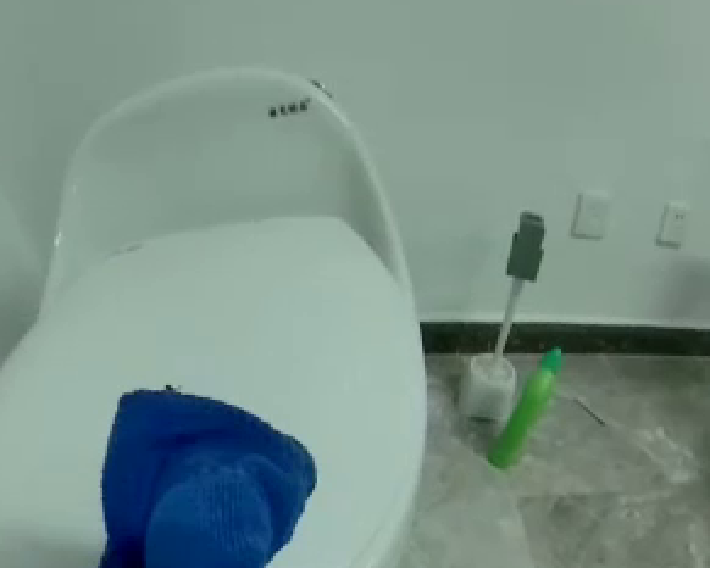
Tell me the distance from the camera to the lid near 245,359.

Approx. 24.1 cm.

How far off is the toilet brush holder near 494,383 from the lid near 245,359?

Approx. 63.3 cm.

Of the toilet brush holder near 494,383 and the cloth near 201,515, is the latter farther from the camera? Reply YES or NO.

NO.

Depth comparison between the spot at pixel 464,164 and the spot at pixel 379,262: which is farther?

The spot at pixel 464,164.

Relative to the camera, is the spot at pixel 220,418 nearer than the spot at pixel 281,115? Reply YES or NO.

YES.

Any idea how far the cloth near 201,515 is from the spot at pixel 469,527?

Approx. 63.5 cm.

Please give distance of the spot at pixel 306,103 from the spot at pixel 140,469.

Approx. 44.2 cm.

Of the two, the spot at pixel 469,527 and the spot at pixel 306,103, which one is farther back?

The spot at pixel 469,527.

